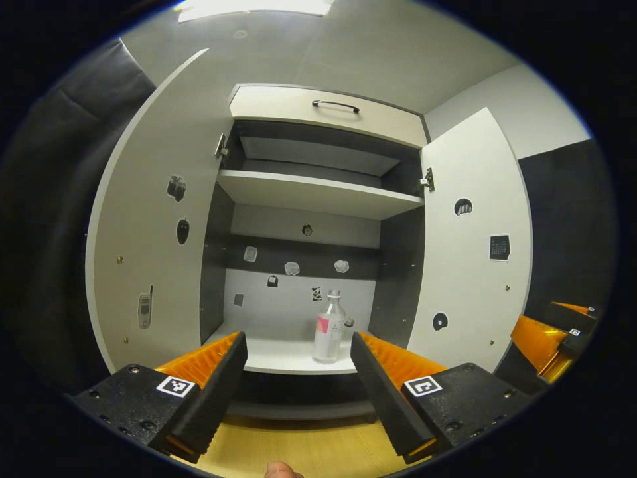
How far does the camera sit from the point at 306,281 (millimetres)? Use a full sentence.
The camera sees the point at 306,281 at a depth of 629 millimetres.
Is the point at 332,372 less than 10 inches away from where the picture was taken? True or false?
false
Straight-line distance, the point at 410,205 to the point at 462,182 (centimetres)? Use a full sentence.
A straight line from the point at 410,205 to the point at 462,182 would be 18 centimetres long.
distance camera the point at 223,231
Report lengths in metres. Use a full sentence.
From the viewpoint of this photo, the point at 223,231 is 0.52 metres away.
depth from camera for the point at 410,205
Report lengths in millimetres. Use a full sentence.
The range from the camera to the point at 410,205 is 482 millimetres.
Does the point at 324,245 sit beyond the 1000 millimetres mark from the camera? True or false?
false
